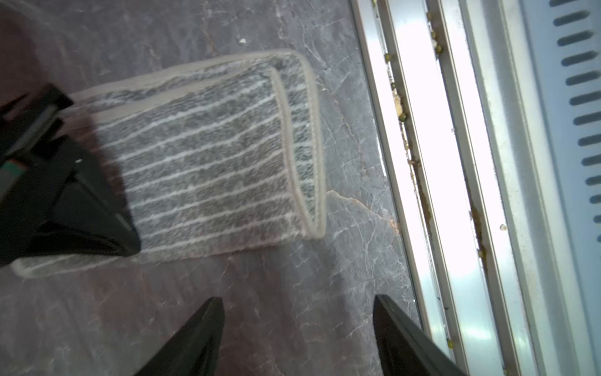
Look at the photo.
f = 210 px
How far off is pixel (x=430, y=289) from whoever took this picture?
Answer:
about 14.2 cm
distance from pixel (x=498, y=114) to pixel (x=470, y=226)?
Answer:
about 6.8 cm
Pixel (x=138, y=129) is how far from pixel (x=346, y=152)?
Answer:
about 16.6 cm
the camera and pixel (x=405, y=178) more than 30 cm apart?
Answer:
no
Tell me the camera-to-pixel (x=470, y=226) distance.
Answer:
about 13.7 cm
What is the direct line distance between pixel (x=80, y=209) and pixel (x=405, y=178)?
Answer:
about 20.2 cm
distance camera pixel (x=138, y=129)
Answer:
about 17.0 cm
